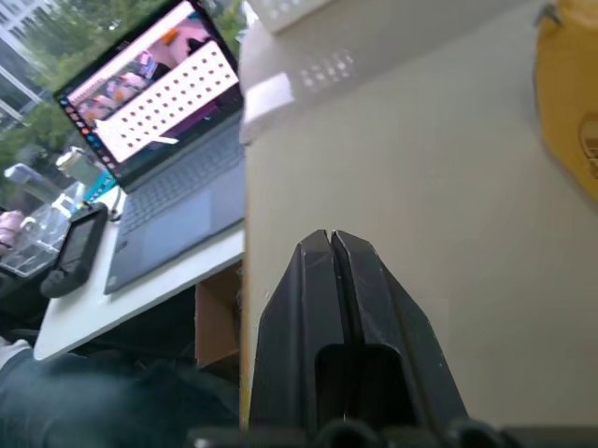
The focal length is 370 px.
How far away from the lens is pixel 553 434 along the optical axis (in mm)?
46

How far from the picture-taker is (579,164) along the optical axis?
0.14 metres

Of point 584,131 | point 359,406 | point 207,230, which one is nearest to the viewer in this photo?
point 359,406

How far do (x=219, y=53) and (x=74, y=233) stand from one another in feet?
1.40

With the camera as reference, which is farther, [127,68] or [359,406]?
[127,68]

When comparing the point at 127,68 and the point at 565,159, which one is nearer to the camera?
the point at 565,159

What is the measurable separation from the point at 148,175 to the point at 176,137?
0.09m

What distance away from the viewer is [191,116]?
595 mm

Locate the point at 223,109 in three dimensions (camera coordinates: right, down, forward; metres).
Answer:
(-0.119, -0.185, 0.586)

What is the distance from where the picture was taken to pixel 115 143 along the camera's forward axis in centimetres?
62.5

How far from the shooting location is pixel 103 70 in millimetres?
572

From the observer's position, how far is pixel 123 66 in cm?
56.8

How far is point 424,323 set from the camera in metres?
0.07

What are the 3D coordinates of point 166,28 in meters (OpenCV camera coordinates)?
(-0.195, -0.292, 0.540)

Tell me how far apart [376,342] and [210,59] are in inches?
23.00

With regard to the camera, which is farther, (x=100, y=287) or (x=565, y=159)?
(x=100, y=287)

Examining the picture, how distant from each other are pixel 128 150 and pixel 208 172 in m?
0.17

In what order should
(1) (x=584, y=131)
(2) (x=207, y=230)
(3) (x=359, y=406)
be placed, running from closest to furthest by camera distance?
(3) (x=359, y=406)
(1) (x=584, y=131)
(2) (x=207, y=230)

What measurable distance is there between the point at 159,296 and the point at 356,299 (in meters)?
0.44

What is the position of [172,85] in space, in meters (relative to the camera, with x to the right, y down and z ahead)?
(-0.199, -0.221, 0.577)

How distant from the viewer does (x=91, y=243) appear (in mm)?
635

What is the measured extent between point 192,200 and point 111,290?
172 millimetres

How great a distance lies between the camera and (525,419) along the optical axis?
120 millimetres
